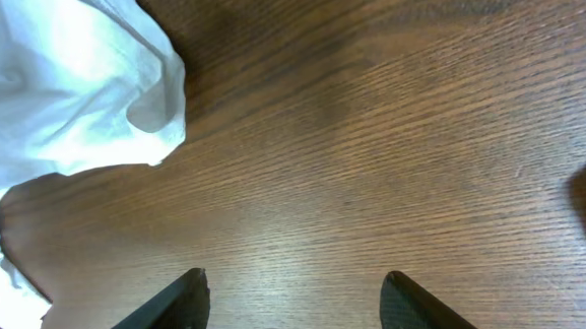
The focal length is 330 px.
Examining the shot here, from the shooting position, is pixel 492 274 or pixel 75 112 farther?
pixel 75 112

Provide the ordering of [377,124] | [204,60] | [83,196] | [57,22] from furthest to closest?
[83,196]
[57,22]
[204,60]
[377,124]

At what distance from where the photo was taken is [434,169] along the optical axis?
131 millimetres

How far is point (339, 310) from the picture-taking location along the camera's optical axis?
7.26 inches

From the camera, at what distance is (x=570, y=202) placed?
11.5 cm

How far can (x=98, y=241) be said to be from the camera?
26.7cm

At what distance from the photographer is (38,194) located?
277 millimetres

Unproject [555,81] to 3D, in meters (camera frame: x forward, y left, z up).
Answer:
(0.103, -0.083, 0.026)

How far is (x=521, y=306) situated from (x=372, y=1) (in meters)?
0.139

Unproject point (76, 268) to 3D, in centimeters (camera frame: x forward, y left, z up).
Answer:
(30.5, 20.2, -9.7)

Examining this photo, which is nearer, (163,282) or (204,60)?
(204,60)

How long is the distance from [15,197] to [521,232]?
382 millimetres

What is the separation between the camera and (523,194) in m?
0.121

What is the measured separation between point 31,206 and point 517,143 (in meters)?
0.362

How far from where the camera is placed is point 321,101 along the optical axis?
139 millimetres

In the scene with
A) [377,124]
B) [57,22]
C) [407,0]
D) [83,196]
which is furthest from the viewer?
[83,196]

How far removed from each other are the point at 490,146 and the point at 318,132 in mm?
66

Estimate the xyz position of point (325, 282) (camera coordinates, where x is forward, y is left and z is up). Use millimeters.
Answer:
(180, -18, -65)

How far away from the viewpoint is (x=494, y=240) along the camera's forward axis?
0.132 metres

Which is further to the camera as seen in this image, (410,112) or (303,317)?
(303,317)

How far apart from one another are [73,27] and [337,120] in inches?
5.87

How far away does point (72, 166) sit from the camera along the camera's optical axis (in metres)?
0.192

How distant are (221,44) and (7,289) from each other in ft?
1.468
